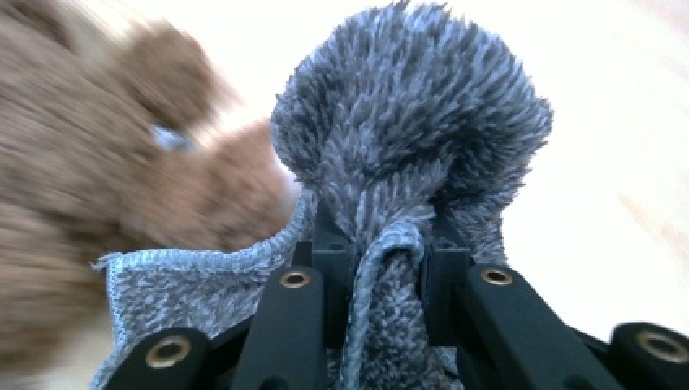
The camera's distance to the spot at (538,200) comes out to 220 millimetres.
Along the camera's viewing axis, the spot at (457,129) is 81 millimetres out.
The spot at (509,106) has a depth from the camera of 80 millimetres.
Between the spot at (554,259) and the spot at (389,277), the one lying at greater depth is the spot at (554,259).
